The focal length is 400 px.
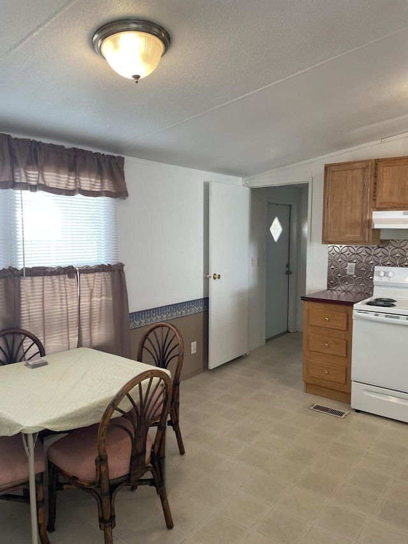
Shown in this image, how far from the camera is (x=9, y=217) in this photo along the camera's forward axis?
102 inches

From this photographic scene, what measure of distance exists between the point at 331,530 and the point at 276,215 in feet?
13.5

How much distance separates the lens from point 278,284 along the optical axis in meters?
5.70

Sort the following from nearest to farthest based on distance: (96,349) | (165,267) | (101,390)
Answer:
1. (101,390)
2. (96,349)
3. (165,267)

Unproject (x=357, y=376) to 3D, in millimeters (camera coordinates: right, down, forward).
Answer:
(1284, 872, 3320)

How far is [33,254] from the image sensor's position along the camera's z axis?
8.94ft

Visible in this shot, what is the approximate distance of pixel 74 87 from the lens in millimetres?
2078

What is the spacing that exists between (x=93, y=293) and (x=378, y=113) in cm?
257

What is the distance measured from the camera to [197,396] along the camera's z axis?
3.67m

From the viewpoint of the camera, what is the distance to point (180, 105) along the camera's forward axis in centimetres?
246

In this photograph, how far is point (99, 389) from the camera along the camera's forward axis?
2039 mm

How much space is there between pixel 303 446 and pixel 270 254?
3048 millimetres

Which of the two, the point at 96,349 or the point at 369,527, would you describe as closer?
the point at 369,527

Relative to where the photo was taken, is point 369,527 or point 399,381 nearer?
point 369,527

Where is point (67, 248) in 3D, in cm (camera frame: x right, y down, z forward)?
(-100, -17, 292)

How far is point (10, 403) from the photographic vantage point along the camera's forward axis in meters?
1.88

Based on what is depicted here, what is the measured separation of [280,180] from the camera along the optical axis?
4.45m

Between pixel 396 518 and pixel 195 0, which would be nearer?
pixel 195 0

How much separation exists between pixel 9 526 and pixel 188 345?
2.30 m

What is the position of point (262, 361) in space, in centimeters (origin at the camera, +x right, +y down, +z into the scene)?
(69, 105, 465)

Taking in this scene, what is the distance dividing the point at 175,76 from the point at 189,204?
2.00m

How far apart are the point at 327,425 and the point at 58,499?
2004 millimetres

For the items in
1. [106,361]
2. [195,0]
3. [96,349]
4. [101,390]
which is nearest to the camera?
[195,0]
